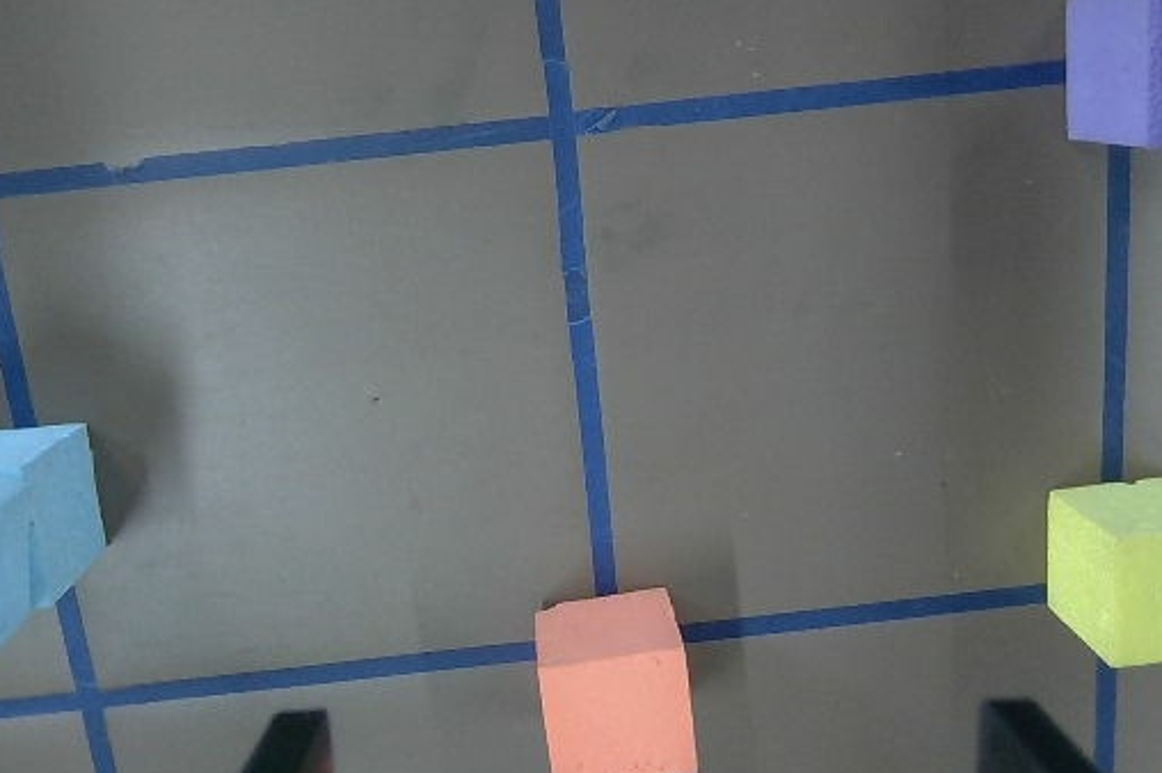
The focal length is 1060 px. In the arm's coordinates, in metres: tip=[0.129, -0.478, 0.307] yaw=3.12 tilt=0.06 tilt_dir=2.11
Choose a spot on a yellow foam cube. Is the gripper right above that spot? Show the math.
Yellow foam cube: at (1151, 556)
Where the gripper would land: (574, 361)
Gap right in the picture ≈ 0.232 m
Gap up in the picture ≈ -0.078 m
Picture right, in the arm's axes = (cos(yaw), sin(yaw)) = (cos(3.12), sin(3.12)) = (-1.000, 0.022)
Picture up, in the arm's axes = (-sin(yaw), cos(yaw)) = (-0.022, -1.000)
Move = gap right · picture right + gap up · picture up = 0.232 · (-1.000, 0.022) + (-0.078) · (-0.022, -1.000) = (-0.230, 0.083) m
New position = tip + move = (0.129, -0.478) + (-0.230, 0.083) = (-0.101, -0.395) m
Length of the move = √((-0.230)² + 0.083²) = 0.245 m
Lined up (within 0.02 m)? 0.245 ≥ 0.02, so no
